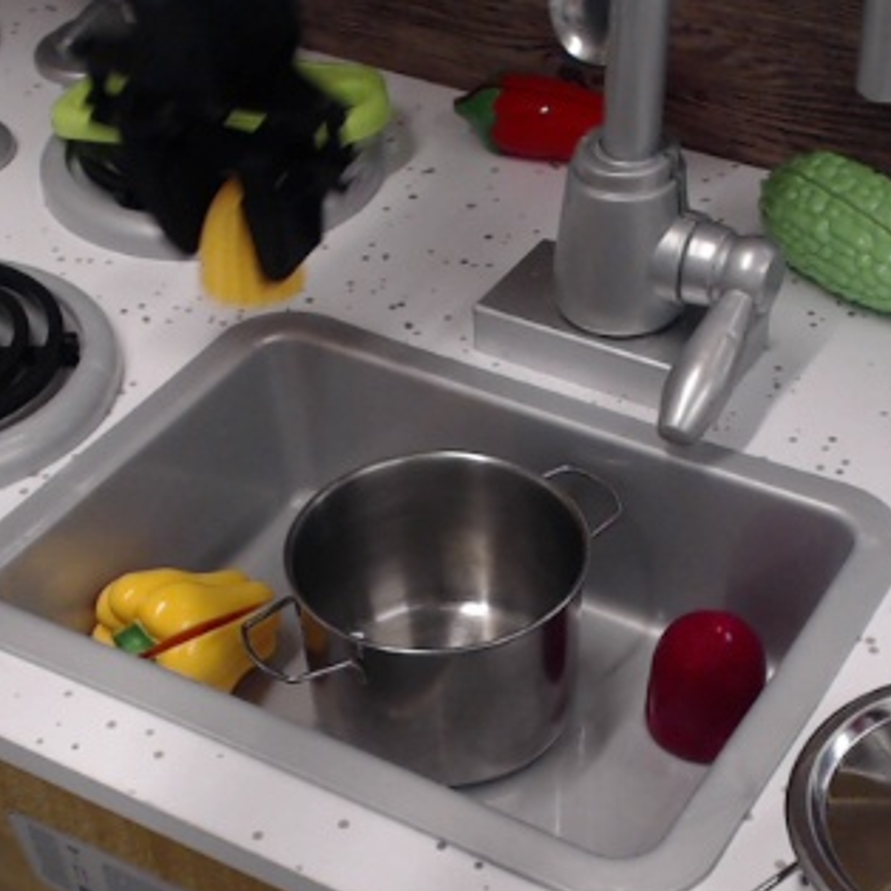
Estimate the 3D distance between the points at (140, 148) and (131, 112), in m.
0.012
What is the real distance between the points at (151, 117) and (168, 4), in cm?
5.6
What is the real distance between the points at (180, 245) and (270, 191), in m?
0.059
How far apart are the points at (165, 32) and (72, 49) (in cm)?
5.3
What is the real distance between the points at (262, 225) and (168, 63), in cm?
5.5
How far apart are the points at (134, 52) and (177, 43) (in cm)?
3.9
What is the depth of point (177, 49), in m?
0.510
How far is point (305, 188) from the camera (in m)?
0.542
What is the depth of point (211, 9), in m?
0.500
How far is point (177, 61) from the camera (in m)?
0.513
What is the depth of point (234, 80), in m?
0.520
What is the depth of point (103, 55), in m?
0.540
